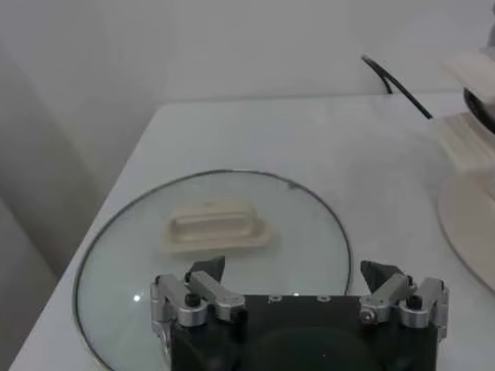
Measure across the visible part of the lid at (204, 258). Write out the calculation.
Physical span: about 28.1 cm
Edge pixels: (75, 313), (329, 207)
Span in the image = sqrt((329 - 75)^2 + (313 - 207)^2) = 275 px
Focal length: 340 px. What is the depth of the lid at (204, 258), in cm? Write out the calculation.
Depth = focal length * physical span / span in the image = 340 * 28.1 / 275 = 34.7 cm
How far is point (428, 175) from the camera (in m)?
0.45
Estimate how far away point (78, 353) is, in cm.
27.9
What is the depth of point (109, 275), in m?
0.33
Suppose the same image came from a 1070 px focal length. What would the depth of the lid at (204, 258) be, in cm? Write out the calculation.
Depth = focal length * physical span / span in the image = 1070 * 28.1 / 275 = 109.3 cm
